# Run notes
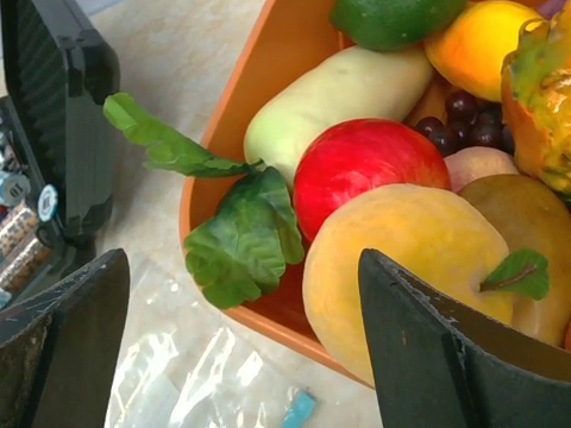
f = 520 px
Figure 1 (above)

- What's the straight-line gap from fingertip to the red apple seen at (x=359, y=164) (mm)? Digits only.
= 111
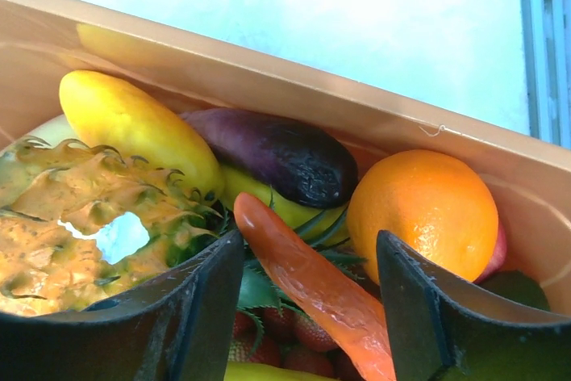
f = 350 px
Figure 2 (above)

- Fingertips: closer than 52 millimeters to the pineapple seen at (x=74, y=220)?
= No.
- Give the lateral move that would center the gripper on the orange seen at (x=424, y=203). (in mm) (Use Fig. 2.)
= 50 right
